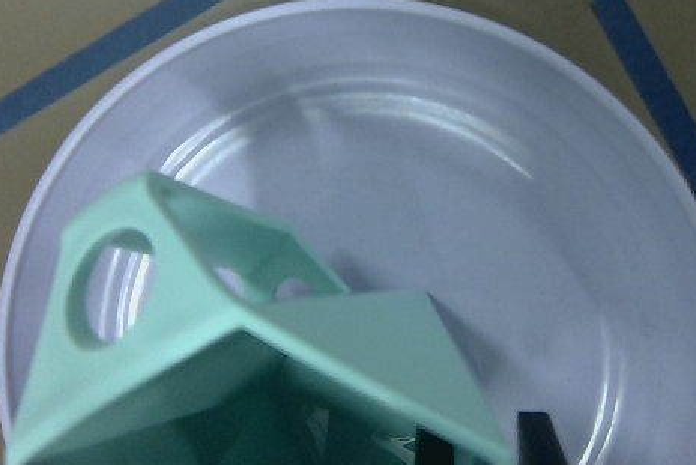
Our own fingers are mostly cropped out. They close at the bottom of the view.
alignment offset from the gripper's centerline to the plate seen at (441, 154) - Left: 0.4 inches, up: 2.7 inches.
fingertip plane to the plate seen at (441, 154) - 1.8 inches.
